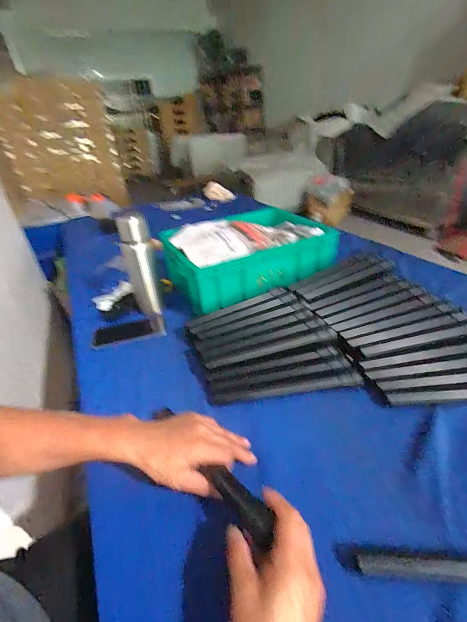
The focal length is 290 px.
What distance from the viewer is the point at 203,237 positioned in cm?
75.2

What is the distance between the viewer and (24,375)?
1056mm

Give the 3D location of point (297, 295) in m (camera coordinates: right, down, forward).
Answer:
(0.146, -0.036, 0.665)

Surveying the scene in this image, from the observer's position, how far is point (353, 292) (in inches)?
26.52

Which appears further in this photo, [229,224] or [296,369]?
[229,224]

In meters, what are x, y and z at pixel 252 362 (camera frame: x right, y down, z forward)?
(0.034, 0.094, 0.538)

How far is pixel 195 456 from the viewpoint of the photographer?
13.73 inches

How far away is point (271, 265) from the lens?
703mm

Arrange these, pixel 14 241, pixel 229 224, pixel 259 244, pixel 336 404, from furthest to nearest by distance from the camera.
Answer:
1. pixel 14 241
2. pixel 229 224
3. pixel 259 244
4. pixel 336 404

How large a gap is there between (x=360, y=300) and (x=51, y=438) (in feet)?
2.006

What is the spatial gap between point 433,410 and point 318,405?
0.547ft

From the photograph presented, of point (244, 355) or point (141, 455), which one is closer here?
point (141, 455)

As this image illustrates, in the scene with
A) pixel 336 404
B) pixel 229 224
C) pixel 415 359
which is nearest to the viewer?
pixel 336 404

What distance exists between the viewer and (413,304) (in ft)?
2.019

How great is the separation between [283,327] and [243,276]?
6.44 inches

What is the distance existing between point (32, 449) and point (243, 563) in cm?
26.4

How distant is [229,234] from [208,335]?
0.957 feet

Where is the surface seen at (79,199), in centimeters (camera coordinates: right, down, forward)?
(-85.6, -61.9, 162.9)

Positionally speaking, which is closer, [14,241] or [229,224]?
[229,224]

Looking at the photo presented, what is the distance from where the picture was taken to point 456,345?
0.536 m

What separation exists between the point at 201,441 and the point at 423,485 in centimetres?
28.4

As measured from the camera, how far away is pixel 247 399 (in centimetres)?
49.1

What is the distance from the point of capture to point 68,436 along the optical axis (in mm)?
350
